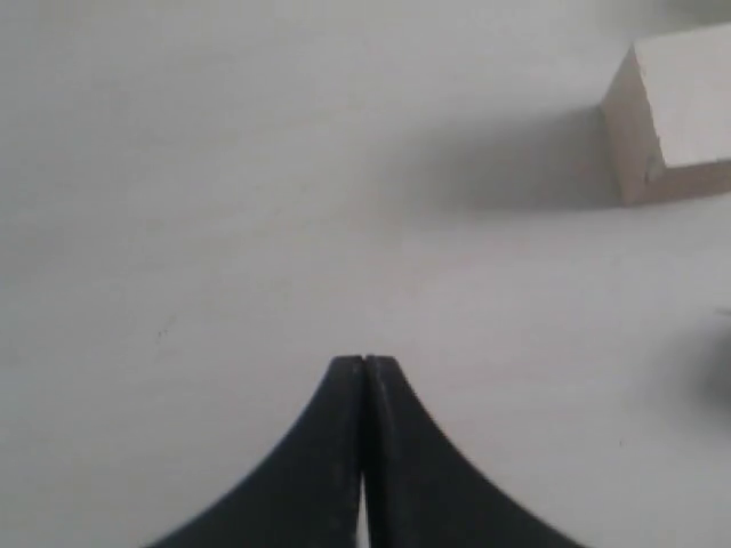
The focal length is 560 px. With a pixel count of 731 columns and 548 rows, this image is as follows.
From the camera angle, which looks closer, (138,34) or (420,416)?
(420,416)

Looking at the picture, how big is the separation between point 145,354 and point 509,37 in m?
0.360

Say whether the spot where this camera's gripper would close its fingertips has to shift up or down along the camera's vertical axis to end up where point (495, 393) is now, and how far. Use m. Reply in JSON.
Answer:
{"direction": "down", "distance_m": 0.062}

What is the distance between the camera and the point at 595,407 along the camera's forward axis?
13.97 inches

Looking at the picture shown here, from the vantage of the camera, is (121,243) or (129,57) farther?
(129,57)

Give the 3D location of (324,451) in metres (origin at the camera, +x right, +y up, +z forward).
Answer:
(-0.005, -0.028, 0.079)

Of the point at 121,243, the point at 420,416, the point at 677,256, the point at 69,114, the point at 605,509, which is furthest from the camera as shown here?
the point at 69,114

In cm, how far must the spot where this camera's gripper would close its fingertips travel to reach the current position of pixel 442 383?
26.6

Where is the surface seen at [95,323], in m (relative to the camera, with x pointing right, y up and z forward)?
(-0.205, -0.057, 0.432)

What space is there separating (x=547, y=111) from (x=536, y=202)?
0.069 metres

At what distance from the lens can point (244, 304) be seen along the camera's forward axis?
0.413 meters

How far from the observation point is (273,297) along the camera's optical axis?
1.345 ft

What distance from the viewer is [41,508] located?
40.7cm

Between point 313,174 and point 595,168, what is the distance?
0.201m

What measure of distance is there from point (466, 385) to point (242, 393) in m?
0.156

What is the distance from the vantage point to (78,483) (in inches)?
15.96

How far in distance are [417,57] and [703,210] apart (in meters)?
0.227

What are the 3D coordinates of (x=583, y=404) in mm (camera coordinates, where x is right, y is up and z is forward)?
(138, -98, 357)

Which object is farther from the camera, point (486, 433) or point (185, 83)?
point (185, 83)

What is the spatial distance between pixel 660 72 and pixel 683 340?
6.46 inches

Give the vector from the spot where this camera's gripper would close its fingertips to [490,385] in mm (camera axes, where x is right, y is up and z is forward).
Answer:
(81, -58, 249)

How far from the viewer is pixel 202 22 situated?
48.1 cm

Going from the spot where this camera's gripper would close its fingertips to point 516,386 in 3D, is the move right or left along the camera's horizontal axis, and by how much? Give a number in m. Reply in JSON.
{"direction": "right", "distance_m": 0.097}

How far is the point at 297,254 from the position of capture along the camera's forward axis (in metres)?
0.414

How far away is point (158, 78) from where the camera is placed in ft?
1.558

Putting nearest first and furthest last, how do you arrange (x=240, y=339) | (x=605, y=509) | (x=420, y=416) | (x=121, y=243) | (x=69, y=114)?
(x=420, y=416), (x=605, y=509), (x=240, y=339), (x=121, y=243), (x=69, y=114)

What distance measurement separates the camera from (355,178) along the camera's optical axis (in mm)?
420
